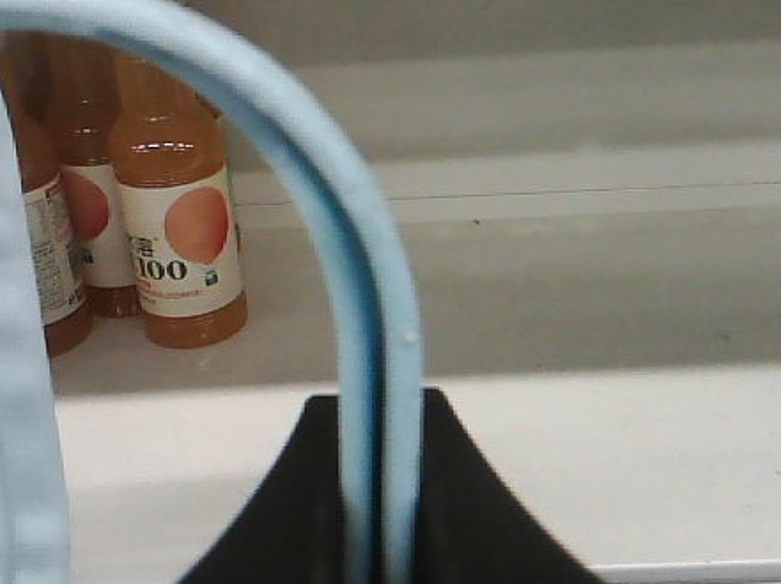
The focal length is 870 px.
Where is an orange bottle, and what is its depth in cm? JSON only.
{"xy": [165, 144], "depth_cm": 46.1}
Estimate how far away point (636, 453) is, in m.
0.41
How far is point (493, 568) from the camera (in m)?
0.07
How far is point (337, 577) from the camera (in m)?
0.08
